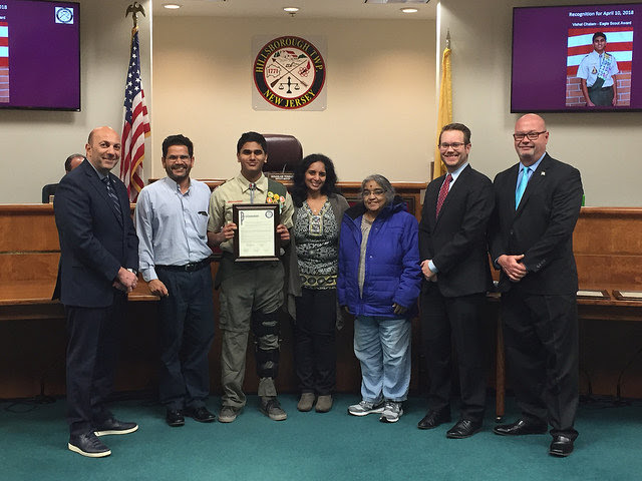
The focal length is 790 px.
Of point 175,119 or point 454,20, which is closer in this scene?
point 454,20

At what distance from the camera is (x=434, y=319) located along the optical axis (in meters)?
4.38

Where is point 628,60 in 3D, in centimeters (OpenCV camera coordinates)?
(254, -149, 655)

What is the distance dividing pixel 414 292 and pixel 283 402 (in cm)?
111

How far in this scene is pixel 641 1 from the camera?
654cm

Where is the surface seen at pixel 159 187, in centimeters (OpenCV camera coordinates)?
(-87, -28, 428)

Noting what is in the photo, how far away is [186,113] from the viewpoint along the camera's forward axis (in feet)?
29.5

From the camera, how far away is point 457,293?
421 cm

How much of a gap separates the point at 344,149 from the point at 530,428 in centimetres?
540

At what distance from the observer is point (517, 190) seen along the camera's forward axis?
13.6 feet

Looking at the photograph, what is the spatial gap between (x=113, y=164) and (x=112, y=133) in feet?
0.52

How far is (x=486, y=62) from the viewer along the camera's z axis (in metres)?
6.95

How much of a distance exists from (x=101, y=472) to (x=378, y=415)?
164 cm

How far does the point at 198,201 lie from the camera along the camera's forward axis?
171 inches

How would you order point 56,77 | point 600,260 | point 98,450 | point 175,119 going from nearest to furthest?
point 98,450 → point 600,260 → point 56,77 → point 175,119

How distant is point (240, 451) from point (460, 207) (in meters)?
1.71

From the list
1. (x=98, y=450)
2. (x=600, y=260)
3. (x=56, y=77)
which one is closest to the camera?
(x=98, y=450)

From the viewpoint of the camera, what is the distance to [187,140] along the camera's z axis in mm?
4285

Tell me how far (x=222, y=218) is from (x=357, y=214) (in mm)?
784

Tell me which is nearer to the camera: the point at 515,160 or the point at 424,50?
the point at 515,160

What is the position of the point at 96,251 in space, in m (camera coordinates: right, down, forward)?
(-1.08, 0.05, 3.82)

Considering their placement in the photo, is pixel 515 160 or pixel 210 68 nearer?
pixel 515 160

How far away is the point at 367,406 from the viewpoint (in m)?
4.62
